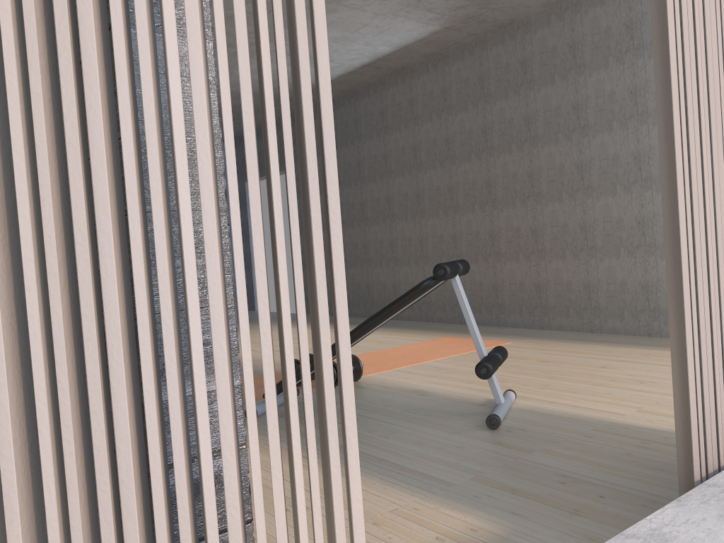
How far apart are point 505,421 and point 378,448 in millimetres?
647

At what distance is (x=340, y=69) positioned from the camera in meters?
6.66

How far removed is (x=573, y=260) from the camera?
5.33 metres

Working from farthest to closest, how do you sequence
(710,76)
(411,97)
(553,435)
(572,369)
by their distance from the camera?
(411,97), (572,369), (553,435), (710,76)

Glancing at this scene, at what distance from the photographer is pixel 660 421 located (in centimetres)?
271

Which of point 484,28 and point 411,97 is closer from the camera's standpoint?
point 484,28

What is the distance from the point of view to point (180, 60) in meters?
1.24

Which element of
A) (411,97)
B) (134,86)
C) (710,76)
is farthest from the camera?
(411,97)

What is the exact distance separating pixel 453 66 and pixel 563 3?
50.9 inches

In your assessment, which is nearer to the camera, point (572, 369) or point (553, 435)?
point (553, 435)

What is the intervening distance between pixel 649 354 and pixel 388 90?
4.19 m

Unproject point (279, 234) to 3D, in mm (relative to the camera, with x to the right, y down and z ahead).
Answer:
(-102, -46, 780)

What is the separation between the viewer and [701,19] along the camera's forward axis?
148 cm

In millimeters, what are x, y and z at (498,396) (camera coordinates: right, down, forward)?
(642, 592, 2958)

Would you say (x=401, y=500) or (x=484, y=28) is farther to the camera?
(x=484, y=28)

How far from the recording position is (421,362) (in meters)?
4.49

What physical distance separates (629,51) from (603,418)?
3.22 m

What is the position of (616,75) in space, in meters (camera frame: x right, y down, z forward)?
(1.99, -1.53, 4.89)

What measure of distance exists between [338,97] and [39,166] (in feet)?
24.5

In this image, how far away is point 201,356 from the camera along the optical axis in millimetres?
713

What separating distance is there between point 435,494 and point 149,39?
1792mm

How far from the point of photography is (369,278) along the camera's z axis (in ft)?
24.9

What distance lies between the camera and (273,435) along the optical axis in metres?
0.77
